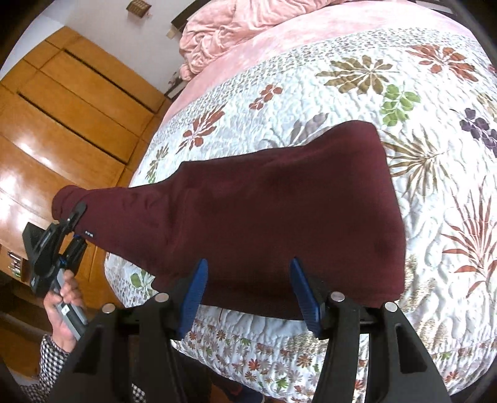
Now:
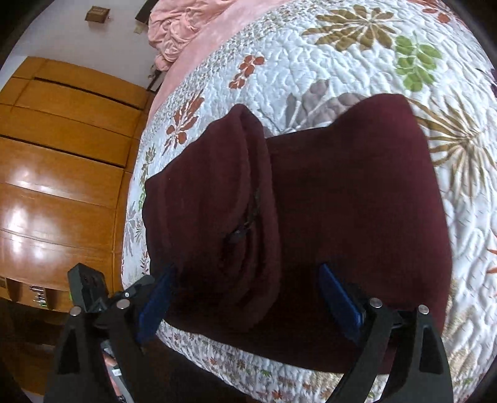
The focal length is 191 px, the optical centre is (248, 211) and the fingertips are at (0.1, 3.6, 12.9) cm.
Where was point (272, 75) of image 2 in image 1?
[286, 104]
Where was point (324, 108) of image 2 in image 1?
[320, 133]
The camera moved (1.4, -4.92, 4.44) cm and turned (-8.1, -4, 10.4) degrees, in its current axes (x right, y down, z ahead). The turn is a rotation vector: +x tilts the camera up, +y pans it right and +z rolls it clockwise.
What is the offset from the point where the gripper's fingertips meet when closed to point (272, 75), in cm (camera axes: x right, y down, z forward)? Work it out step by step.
Same point in image 1: (286, 104)
Lens distortion: too large to triangulate
Depth ≈ 20.3 cm
Right of the camera ≈ 3.2 cm
Down from the camera ≈ -18.0 cm
From the fingertips = (right, down, depth) − fingertips = (3.2, -18.0, 20.3) − (0.1, 3.6, 12.9) = (3.1, -21.6, 7.4) cm
If I closed now, would that point be between the fingertips? no
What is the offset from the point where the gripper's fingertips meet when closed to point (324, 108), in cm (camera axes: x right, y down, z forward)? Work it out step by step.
Same point in image 1: (320, 133)
Lens distortion: large, but it mostly cancels out here
With the camera's turn undone = (320, 133) rotated by (8.1, 4, -10.4) degrees = (322, 82)
Shift in y = 82 − 108 = -26 px
Pixels from centre = 82 − 211 = -129 px
Depth = (focal length × move down − pixels from centre × move ahead) / shift = (191 × (-4.92) − (-129) × 4.44) / (-26) = (-939.72 − (-572.76)) / (-26) = -366.96 / (-26) = 14.1 cm
Right of the camera ≈ 6.8 cm
Down from the camera ≈ -9.1 cm
From the fingertips = (right, down, depth) − fingertips = (6.8, -9.1, 14.1) − (0.1, 3.6, 12.9) = (6.7, -12.7, 1.2) cm
If I closed now, would that point be between the fingertips? no
